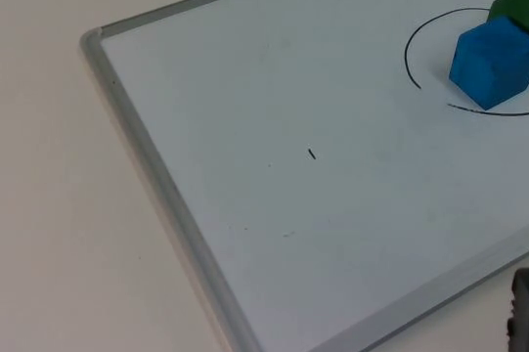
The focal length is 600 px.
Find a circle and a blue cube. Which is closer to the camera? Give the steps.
Circle: at (431, 45), depth ≈ 56.7 cm
Blue cube: at (496, 57), depth ≈ 47.9 cm
Depths: 47.9 < 56.7
Answer: blue cube
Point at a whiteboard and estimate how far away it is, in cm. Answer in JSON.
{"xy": [342, 201], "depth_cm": 45.2}
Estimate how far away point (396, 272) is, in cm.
41.4
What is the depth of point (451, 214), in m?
0.445
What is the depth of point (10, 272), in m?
0.415
